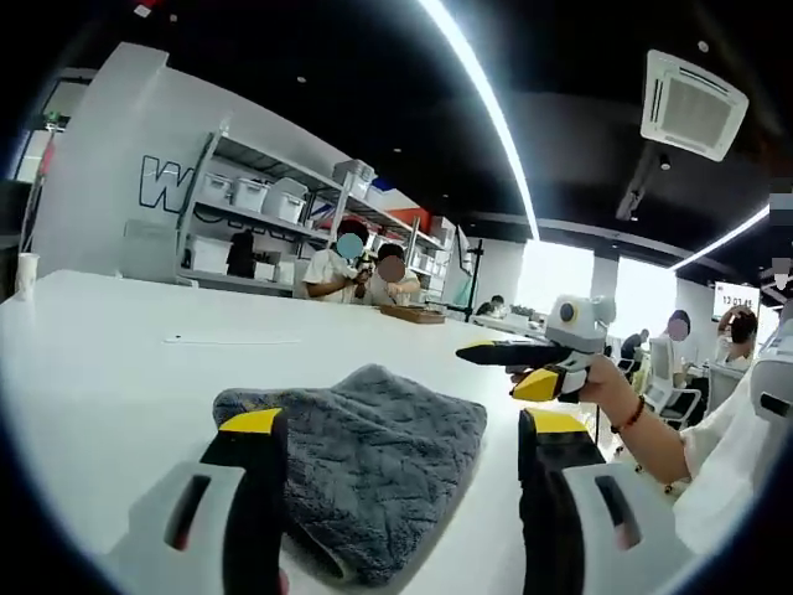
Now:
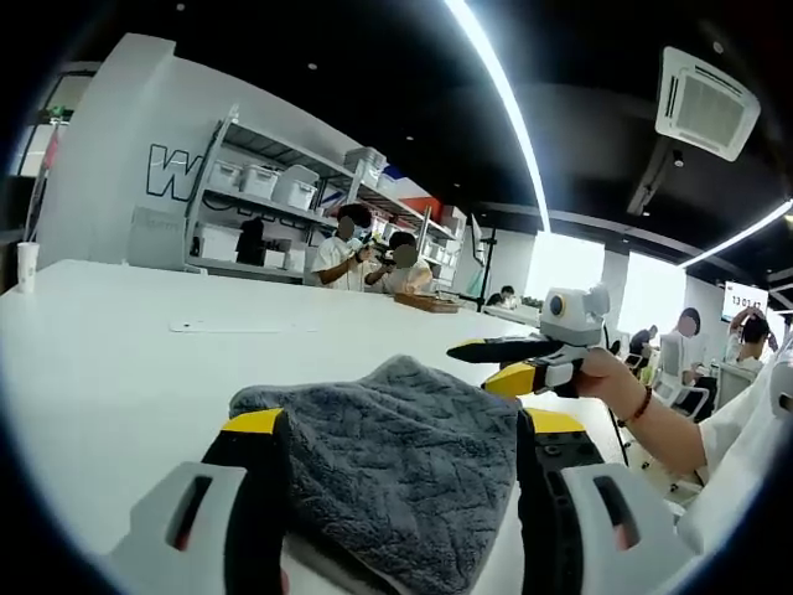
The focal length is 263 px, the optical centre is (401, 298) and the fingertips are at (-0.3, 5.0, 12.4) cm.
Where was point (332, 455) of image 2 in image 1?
[295, 447]
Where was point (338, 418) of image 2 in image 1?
[305, 418]
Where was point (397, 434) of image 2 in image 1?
[354, 433]
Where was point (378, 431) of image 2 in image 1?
[338, 430]
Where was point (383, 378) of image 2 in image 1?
[351, 385]
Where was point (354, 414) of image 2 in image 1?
[319, 415]
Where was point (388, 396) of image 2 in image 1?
[353, 401]
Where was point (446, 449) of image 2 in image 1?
[397, 448]
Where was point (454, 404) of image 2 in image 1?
[415, 410]
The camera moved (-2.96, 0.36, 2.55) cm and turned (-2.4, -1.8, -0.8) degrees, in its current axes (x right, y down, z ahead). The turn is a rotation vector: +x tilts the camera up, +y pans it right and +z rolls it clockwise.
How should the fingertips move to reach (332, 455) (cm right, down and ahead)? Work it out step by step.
In image 1: (295, 447)
Lens distortion: too large to triangulate
Estimated depth: about 13.0 cm
Right of the camera: about -4.0 cm
Down from the camera: about 9.2 cm
From the fingertips = (right, down, depth) - fingertips = (-4.0, 9.2, 13.0) - (-0.3, 5.0, 12.4) = (-3.7, 4.2, 0.6) cm
Would the fingertips close on that exact spot? no
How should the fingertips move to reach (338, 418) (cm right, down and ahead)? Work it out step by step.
In image 1: (305, 418)
Lens distortion: too large to triangulate
Estimated depth: about 16.9 cm
Right of the camera: about -4.4 cm
Down from the camera: about 8.5 cm
From the fingertips = (right, down, depth) - fingertips = (-4.4, 8.5, 16.9) - (-0.3, 5.0, 12.4) = (-4.1, 3.5, 4.5) cm
Would the fingertips close on that exact spot? no
